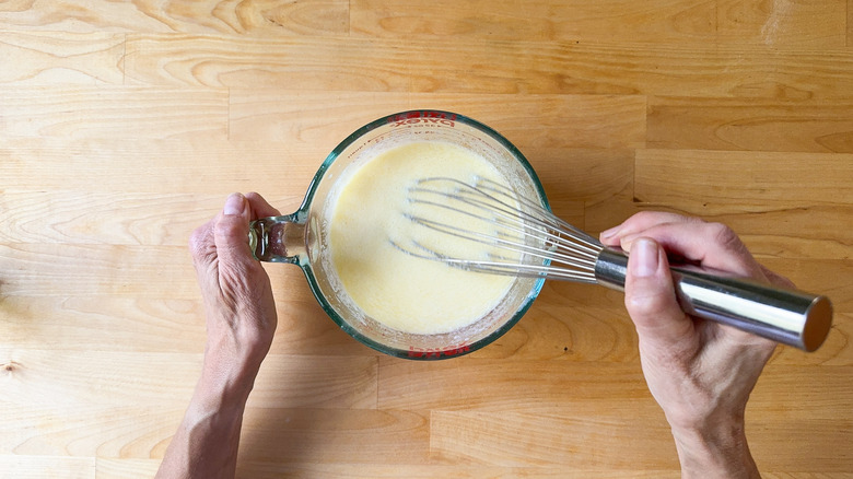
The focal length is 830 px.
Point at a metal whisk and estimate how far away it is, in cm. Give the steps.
Position in the image: (588, 259)
Opposite edges: (411, 207), (828, 328)
Size in pixels = sqrt((828 - 411)**2 + (328 - 207)**2) = 434 px
Real size ~ 24.9 cm
Distance = focal length * real size / size in pixels = 830 * 24.9 / 434 = 47.6 cm
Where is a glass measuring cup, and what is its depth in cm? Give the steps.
Position in the image: (317, 220)
Opposite edges: (256, 257), (540, 185)
Size in pixels = sqrt((540 - 256)**2 + (257 - 185)**2) = 293 px
Real size ~ 17.9 cm
Distance = focal length * real size / size in pixels = 830 * 17.9 / 293 = 50.7 cm
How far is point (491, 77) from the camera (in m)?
0.550
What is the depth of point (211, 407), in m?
0.526
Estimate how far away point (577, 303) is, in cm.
54.9
